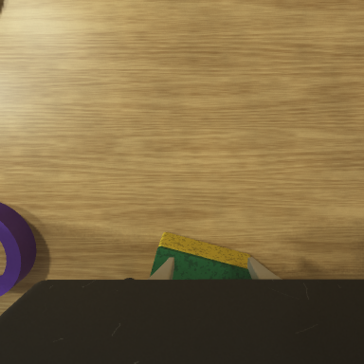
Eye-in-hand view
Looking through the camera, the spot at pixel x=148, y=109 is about 0.245 m away.
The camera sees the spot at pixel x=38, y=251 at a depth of 0.284 m.
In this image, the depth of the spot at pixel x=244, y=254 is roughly 0.263 m.
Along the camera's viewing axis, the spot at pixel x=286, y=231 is 0.260 m out.
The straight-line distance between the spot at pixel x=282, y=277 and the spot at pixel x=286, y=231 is 0.054 m.
